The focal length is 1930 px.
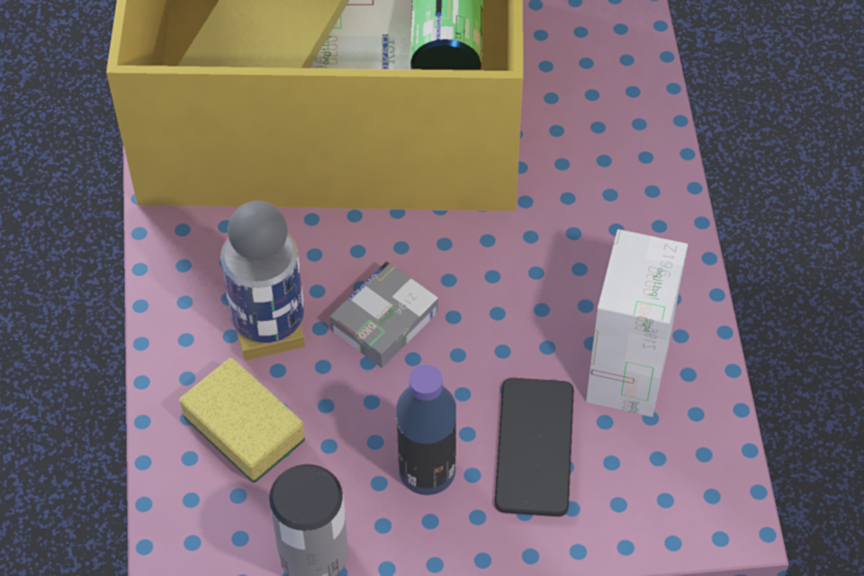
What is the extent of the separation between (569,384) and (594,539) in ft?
0.543

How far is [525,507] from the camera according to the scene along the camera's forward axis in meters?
1.835

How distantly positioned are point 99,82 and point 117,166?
183 millimetres

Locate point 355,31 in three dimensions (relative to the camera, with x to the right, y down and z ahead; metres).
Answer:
(-0.083, -0.278, 2.087)

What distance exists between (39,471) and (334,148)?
1.133 metres

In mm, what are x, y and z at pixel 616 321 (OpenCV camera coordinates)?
(169, 31, 1771)

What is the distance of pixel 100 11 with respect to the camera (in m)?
3.374

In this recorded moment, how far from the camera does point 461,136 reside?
75.86 inches

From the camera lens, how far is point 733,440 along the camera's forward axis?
188.3 cm

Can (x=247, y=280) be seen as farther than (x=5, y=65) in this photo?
No

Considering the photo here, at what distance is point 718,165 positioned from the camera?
3.184m

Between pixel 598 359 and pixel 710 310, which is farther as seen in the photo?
pixel 710 310

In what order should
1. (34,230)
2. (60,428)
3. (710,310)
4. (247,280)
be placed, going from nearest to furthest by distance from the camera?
(247,280)
(710,310)
(60,428)
(34,230)

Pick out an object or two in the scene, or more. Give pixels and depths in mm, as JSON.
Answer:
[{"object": "box", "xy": [383, 314], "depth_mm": 1930}, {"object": "ball", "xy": [257, 230], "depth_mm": 1799}]

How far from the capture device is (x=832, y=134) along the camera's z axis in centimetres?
321.8

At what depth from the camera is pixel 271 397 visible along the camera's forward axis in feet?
6.139

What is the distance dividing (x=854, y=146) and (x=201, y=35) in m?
1.516

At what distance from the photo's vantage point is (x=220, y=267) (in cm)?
199.6
